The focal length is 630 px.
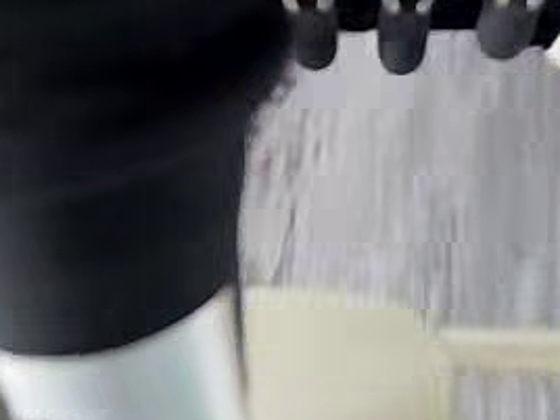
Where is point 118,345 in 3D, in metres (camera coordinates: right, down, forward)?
(-0.017, 0.014, 0.072)

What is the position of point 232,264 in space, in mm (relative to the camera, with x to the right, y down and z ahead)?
(-5, 6, 76)

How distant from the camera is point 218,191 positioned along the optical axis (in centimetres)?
6.8

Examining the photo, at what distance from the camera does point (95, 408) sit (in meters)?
0.075

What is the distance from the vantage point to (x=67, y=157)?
5.9 cm

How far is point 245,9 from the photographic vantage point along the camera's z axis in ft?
0.201

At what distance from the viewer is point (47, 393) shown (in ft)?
0.239

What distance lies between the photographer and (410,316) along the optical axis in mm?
367

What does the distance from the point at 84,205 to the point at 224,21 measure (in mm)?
21

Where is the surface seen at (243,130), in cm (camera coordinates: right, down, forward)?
(-0.4, -0.8, 6.7)

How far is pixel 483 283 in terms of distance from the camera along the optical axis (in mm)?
1538

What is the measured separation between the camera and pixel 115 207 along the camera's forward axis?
6.2cm

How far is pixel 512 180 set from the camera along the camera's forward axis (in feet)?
4.660
